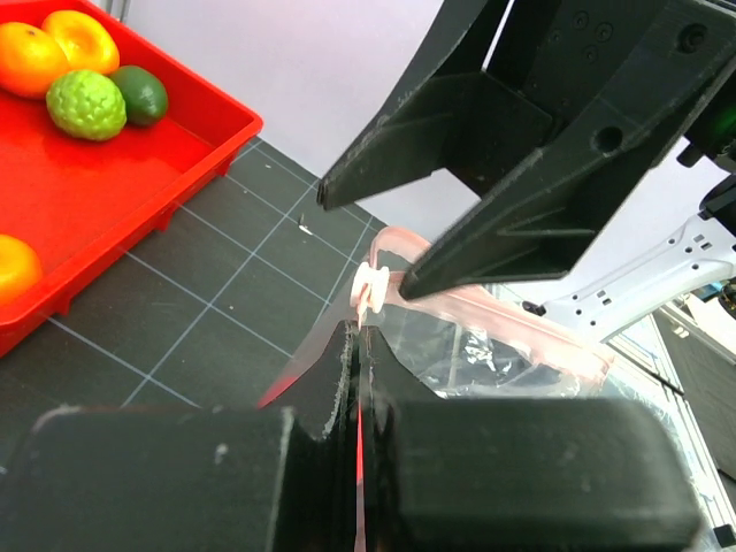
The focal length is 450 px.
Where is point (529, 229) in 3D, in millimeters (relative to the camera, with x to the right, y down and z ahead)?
(58, -18, 162)

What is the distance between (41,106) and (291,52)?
355 mm

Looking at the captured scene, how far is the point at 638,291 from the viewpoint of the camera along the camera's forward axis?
0.469 m

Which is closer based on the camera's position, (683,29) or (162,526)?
(162,526)

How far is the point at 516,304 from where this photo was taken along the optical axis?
2.699 ft

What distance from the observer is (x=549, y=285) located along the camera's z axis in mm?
821

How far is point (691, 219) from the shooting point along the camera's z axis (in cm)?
46.4

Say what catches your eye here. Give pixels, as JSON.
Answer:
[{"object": "small white slider", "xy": [370, 293]}]

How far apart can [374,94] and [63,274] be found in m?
0.532

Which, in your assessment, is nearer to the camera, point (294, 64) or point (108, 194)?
point (108, 194)

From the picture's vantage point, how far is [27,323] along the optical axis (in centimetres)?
33.8

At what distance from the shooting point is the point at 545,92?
0.176 meters

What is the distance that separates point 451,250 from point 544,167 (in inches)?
1.58

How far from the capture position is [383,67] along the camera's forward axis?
27.03 inches

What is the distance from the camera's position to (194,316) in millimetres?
456

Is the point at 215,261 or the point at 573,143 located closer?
the point at 573,143

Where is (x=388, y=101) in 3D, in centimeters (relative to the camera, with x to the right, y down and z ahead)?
(0.7, -6.9, 17.6)

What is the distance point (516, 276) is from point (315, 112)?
0.650 m
